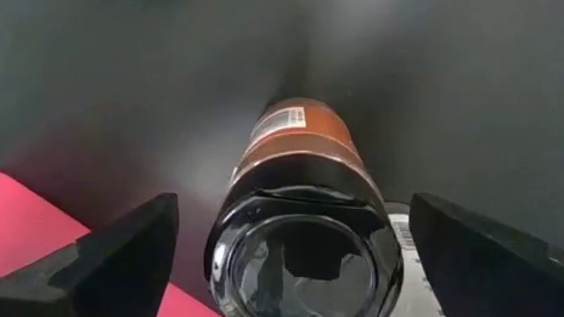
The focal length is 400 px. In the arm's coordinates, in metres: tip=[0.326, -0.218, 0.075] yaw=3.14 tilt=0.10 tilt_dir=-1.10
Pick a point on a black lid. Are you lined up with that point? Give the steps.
Black lid: at (305, 270)
Going straight down, the gripper lands at: (296, 208)
Offset right in the picture ≈ 0.001 m
Offset up in the picture ≈ -0.002 m
Picture right, in the arm's axes = (cos(yaw), sin(yaw)) = (cos(3.14), sin(3.14)) = (-1.000, 0.002)
Picture up, in the arm's axes = (-sin(yaw), cos(yaw)) = (-0.002, -1.000)
Move = offset right · picture right + offset up · picture up = 0.001 · (-1.000, 0.002) + (-0.002) · (-0.002, -1.000) = (-0.001, 0.002) m
Target = tip + move = (0.326, -0.218) + (-0.001, 0.002) = (0.325, -0.216) m
Distance to move = √((-0.001)² + 0.002²) = 0.002 m
Lined up (within 0.02 m)? 0.002 < 0.02, so yes
